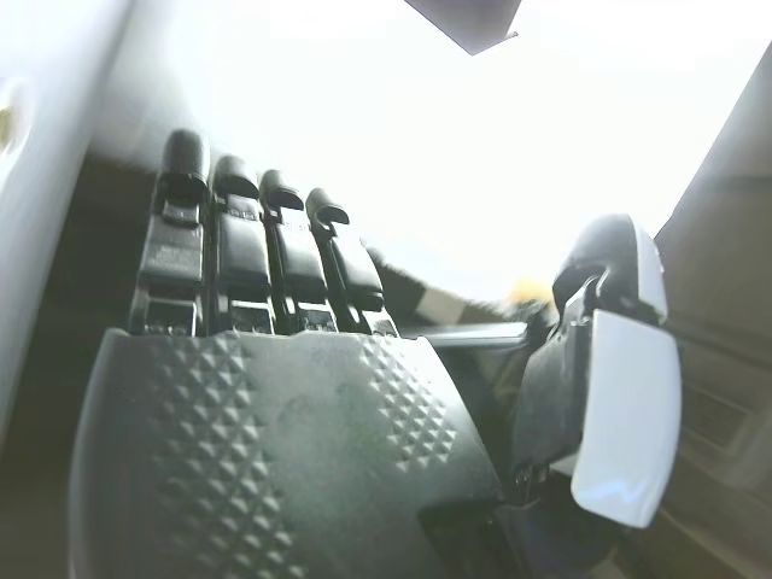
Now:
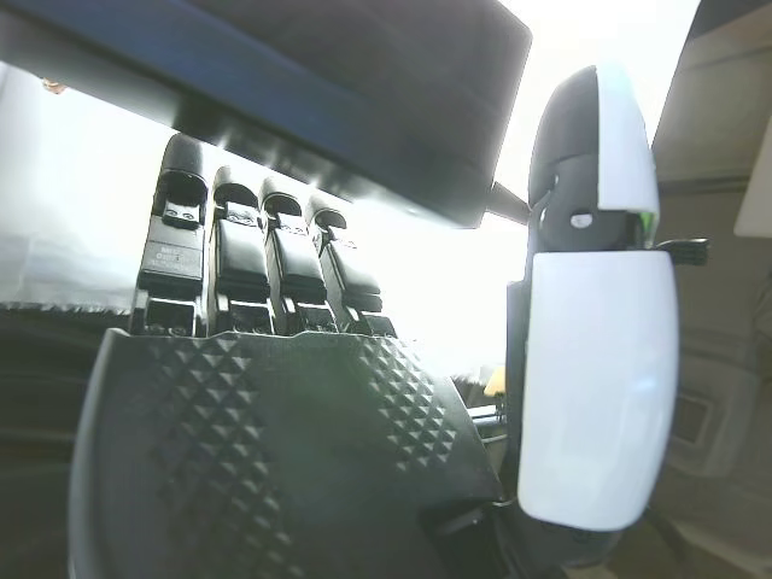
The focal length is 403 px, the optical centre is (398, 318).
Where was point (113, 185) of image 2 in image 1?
[224, 72]
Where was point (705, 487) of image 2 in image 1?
[727, 496]
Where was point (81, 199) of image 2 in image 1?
[198, 80]
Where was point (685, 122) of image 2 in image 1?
out of view
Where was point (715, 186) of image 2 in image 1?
out of view
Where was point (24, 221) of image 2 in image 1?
[153, 92]
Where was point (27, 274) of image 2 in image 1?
[148, 137]
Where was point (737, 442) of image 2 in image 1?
[771, 456]
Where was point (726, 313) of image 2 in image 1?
out of view
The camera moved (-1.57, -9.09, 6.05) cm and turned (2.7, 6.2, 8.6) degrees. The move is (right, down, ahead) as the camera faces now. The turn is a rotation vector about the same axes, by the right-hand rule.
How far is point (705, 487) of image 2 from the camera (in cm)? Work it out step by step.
In image 1: (727, 496)
Lens distortion: too large to triangulate
Depth by eye ≈ 151.7 cm
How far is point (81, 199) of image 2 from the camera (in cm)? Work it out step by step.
In image 1: (198, 80)
Lens distortion: too large to triangulate
Depth by eye ≈ 33.6 cm
